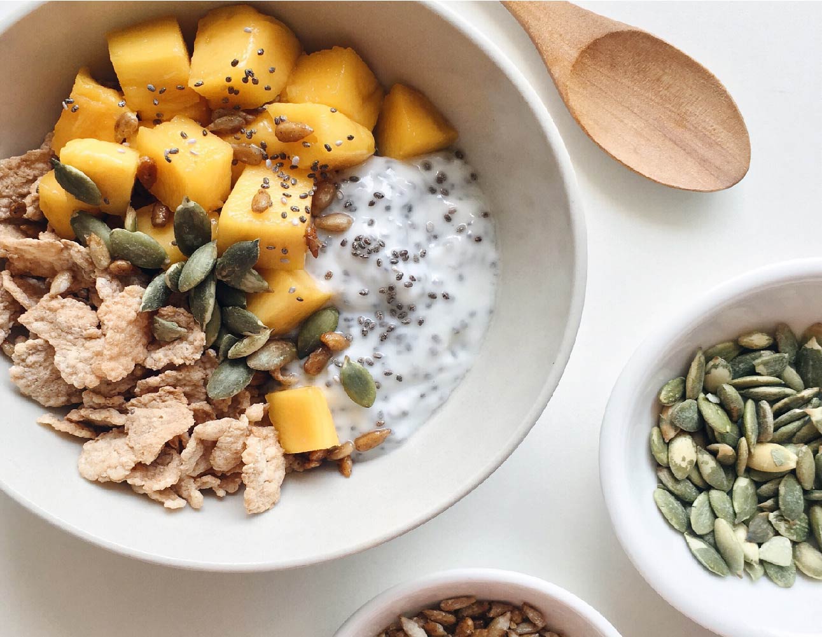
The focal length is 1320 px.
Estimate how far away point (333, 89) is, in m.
0.32
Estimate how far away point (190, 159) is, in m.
0.32
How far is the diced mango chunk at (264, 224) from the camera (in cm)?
31.7
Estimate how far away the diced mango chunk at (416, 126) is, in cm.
33.1
